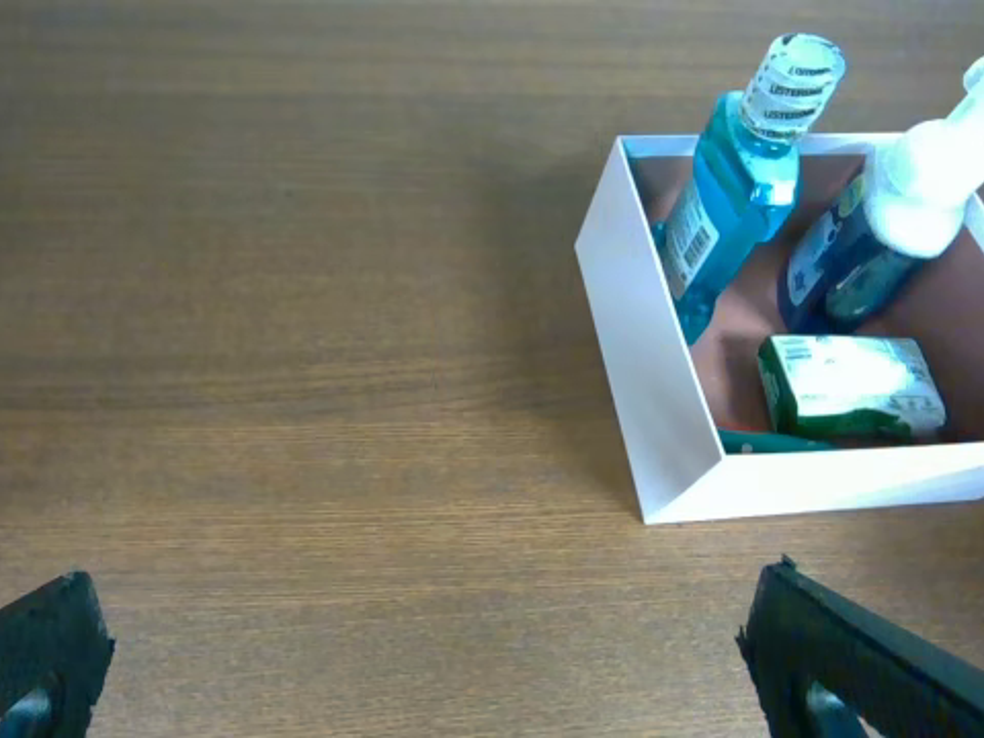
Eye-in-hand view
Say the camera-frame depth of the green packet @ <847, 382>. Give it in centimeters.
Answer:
Close to 36.8 centimeters.
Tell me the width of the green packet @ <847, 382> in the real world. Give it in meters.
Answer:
About 0.058 meters across.
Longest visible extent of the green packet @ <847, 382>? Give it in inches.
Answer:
About 3.5 inches, I think.
